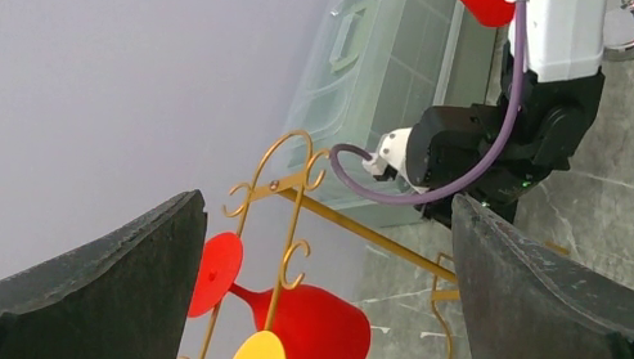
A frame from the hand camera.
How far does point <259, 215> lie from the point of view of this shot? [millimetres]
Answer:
800 millimetres
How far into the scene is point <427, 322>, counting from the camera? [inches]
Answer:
28.3 inches
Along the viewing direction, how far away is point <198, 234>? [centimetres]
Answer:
14.8 centimetres
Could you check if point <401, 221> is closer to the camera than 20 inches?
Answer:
nope
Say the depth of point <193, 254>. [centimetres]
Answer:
14.3 centimetres
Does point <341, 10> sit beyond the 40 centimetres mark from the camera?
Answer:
yep
